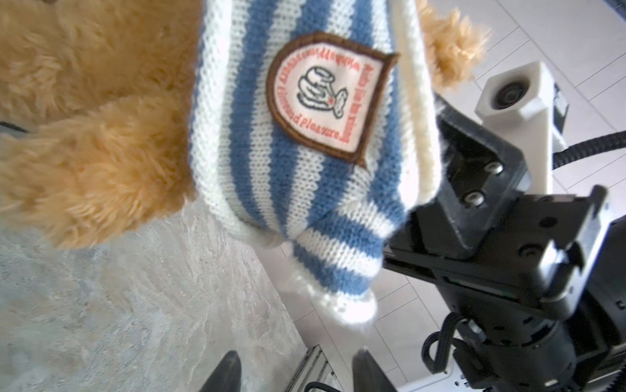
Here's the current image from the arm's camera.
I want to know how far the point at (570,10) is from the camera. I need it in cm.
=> 67.6cm
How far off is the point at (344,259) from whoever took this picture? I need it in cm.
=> 8.2cm
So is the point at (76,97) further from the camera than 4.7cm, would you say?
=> yes
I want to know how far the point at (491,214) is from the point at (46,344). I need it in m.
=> 0.399m
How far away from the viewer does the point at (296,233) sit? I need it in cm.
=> 9.1cm
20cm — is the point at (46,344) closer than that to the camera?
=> no
